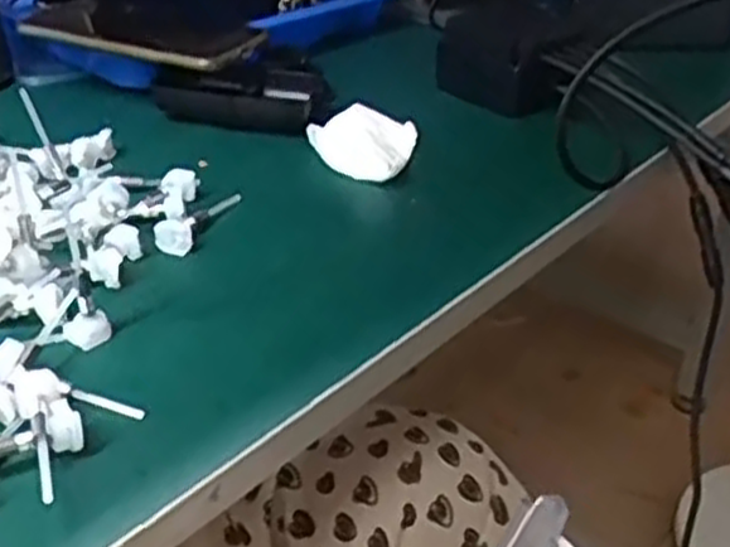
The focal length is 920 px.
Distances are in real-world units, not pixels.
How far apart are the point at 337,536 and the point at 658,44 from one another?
16.66 inches

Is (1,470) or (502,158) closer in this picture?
(1,470)

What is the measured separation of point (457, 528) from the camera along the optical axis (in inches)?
20.88

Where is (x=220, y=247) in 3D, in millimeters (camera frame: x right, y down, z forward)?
(-75, -13, 475)

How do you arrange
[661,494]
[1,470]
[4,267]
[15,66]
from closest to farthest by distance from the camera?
[1,470] → [4,267] → [15,66] → [661,494]

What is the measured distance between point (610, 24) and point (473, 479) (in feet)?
1.123

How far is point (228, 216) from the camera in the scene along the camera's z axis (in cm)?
49.6

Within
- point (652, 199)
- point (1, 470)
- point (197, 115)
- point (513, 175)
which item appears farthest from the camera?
point (652, 199)

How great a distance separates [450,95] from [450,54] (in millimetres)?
30

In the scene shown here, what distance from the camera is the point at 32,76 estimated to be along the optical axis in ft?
2.162

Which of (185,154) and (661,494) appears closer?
(185,154)

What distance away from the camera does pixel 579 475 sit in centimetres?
128.3

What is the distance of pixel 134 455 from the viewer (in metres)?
0.341

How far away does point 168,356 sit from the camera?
15.19 inches

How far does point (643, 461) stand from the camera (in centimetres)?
126.4

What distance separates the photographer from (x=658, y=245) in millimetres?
1147

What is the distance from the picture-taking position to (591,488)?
1263 millimetres

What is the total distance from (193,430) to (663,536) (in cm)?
100.2

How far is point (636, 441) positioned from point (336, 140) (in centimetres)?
88.8

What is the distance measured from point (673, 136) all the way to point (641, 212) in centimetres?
58.0

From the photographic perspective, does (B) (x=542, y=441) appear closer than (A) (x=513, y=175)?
No

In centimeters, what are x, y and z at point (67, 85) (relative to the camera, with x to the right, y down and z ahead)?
(-21.3, -13.5, 65.5)

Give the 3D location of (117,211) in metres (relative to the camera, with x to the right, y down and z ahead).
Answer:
(-0.129, -0.033, 0.480)
